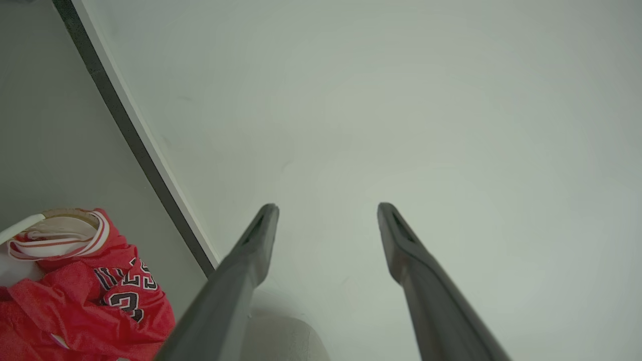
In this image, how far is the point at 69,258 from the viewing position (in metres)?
0.34

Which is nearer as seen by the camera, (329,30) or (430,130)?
(329,30)

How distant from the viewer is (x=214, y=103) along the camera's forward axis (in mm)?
553

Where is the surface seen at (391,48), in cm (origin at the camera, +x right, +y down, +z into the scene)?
(14.5, -29.5, 49.9)

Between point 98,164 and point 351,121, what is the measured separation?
22.28 inches

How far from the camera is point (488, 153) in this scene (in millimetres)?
590

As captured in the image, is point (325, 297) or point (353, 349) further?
point (353, 349)

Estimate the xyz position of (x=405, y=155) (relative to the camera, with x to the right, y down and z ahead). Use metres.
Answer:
(0.207, -0.087, 0.600)

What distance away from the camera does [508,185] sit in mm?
623

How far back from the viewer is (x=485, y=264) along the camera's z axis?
0.74 m

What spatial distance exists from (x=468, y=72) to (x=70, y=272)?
79.2 centimetres

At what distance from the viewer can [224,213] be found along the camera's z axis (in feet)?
2.25

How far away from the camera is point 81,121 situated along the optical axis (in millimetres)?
487

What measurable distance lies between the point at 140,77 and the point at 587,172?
3.622ft

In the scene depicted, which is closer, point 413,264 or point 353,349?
point 413,264

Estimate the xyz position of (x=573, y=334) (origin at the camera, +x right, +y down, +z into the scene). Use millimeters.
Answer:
(967, 549, 869)

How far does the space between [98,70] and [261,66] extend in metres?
0.37

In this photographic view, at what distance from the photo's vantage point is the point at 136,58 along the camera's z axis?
51.3 cm

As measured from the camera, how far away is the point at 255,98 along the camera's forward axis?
54.7 cm

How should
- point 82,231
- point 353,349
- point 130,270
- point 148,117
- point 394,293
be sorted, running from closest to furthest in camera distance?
point 82,231
point 130,270
point 148,117
point 394,293
point 353,349

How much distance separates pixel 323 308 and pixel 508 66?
85.3 centimetres

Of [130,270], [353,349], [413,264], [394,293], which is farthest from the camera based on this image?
[353,349]

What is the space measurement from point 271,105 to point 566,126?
69.1cm
